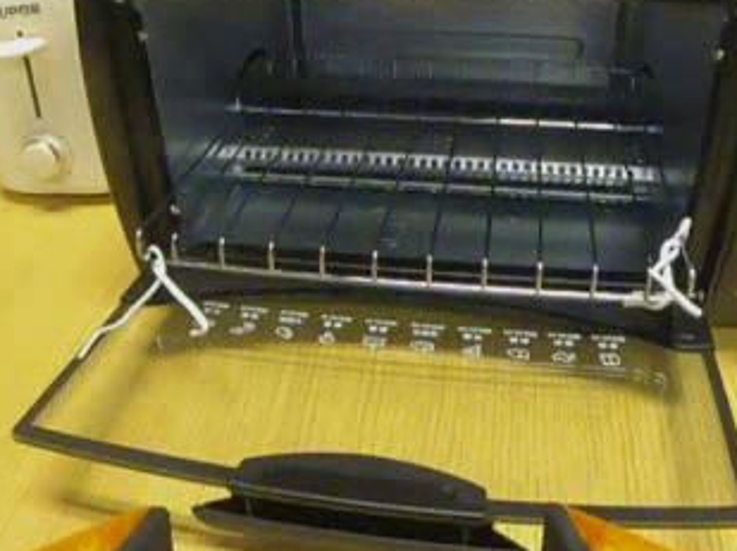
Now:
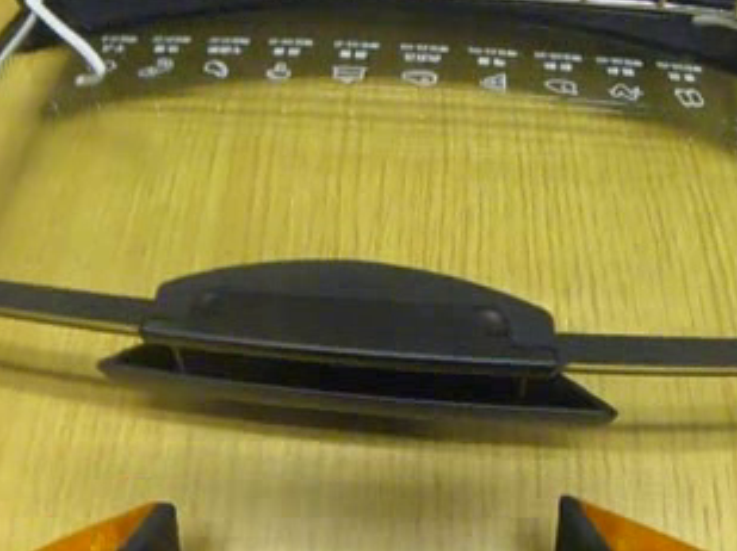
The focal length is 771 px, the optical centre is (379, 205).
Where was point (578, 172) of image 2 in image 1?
[537, 414]
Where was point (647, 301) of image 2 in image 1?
[577, 497]
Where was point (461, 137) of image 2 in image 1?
[454, 388]
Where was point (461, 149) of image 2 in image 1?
[453, 397]
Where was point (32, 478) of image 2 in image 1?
out of view
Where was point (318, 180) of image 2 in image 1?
[354, 415]
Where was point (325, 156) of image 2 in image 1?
[360, 399]
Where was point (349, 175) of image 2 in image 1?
[376, 412]
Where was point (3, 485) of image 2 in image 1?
out of view
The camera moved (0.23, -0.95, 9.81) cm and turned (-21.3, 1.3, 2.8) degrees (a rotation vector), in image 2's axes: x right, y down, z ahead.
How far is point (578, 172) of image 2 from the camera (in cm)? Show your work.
Same point in image 1: (537, 414)
Lens distortion: too large to triangulate
Depth ~ 21.6 cm
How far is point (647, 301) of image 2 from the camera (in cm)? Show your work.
Same point in image 1: (577, 497)
Lens distortion: too large to triangulate
Depth ~ 18.7 cm
